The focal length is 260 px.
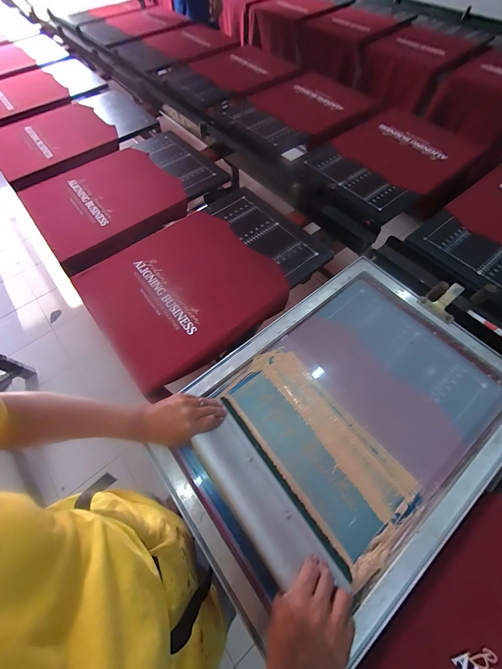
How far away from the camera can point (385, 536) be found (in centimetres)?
42.0

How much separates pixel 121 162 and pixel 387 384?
1.063 m

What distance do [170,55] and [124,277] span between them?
1445 mm

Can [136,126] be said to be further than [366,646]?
Yes

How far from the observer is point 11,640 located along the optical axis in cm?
16.4

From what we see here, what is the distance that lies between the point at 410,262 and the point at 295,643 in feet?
2.474

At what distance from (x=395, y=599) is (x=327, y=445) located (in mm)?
216

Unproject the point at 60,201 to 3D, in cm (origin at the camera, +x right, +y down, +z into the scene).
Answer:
(-60.3, -42.1, 80.7)

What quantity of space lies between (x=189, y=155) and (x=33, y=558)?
108.5cm

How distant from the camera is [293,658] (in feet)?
0.908

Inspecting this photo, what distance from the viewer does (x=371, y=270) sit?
636mm

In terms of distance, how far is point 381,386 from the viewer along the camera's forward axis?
21.22 inches

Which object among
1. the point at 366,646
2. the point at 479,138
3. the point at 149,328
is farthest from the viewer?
the point at 479,138

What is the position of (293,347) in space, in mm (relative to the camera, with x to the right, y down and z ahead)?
(96, 29, 581)

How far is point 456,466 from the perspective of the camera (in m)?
0.463

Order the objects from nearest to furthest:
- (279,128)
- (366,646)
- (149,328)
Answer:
(366,646) < (149,328) < (279,128)

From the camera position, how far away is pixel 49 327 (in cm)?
149.0

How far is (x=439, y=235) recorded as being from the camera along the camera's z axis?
709mm

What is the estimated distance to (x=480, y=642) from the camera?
0.368 metres

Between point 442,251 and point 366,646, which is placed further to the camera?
point 442,251

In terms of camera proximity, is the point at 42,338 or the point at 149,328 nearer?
the point at 149,328

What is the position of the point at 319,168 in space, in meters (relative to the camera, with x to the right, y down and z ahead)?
(0.230, -0.555, 0.856)

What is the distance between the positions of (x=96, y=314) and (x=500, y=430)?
87.8cm
